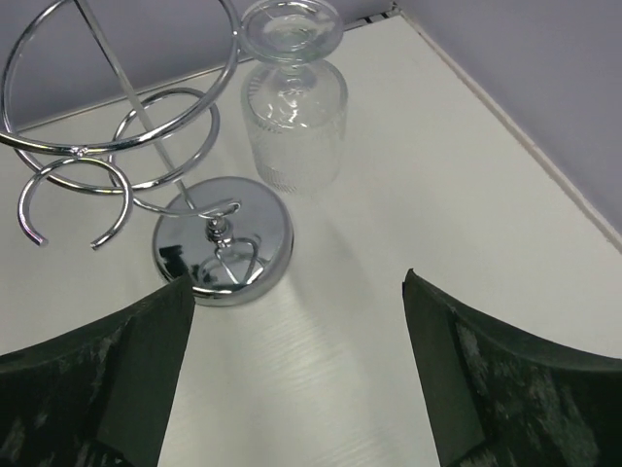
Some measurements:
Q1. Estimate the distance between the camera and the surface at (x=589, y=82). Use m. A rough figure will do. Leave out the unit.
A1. 0.37

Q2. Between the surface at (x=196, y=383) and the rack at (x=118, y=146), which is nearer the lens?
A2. rack at (x=118, y=146)

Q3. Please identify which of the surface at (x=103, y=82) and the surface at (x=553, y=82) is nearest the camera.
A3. surface at (x=553, y=82)

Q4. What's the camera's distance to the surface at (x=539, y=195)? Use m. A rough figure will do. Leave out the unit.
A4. 0.42

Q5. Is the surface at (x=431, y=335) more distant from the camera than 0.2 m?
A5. no

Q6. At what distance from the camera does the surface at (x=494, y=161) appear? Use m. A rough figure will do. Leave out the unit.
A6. 0.45

